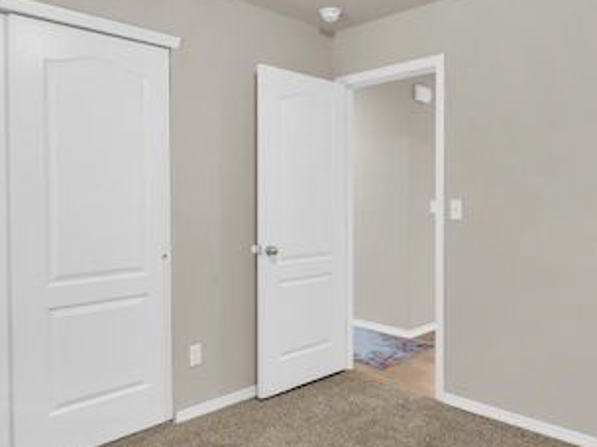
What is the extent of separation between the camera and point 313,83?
138 inches

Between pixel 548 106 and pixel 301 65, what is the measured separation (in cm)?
169

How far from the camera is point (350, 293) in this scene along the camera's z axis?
12.5 ft

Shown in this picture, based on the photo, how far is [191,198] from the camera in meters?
3.04

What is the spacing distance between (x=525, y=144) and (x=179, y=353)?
229 centimetres

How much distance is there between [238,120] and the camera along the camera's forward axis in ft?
10.6

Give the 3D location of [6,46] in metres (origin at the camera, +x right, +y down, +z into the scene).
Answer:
(-1.30, -0.81, 2.38)

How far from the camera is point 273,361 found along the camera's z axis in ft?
11.0

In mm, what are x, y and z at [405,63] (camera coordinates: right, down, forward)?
(725, -1069, 3339)

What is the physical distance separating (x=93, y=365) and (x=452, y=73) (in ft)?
8.55

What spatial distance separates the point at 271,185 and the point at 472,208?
126 cm

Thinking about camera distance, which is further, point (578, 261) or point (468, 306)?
point (468, 306)

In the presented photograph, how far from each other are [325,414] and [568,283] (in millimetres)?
1563

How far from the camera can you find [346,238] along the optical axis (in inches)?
149

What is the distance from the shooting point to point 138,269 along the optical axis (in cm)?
284

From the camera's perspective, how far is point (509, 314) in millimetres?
2885

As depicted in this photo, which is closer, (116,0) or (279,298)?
(116,0)

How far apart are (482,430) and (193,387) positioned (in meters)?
1.65

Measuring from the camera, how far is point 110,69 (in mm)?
2691

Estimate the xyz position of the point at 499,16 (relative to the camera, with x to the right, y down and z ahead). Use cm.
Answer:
(117, -120, 285)
